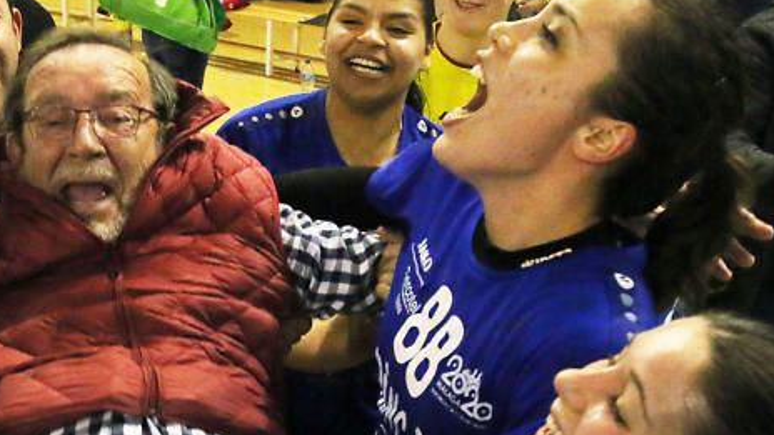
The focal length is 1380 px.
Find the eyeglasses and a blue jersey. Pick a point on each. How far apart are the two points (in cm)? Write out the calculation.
Eyeglasses: pixel (100, 122), depth: about 150.6 cm
Blue jersey: pixel (472, 372), depth: about 129.2 cm
Offset across the image: about 45.6 cm
Depth offset = 150.6 - 129.2 = 21.4 cm
Distance = sqrt(offset across the image^2 + depth offset^2) = sqrt(45.6^2 + 21.4^2) = 50.4 cm
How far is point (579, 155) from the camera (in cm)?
129.6
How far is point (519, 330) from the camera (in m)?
1.268
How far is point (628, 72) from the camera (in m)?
1.281
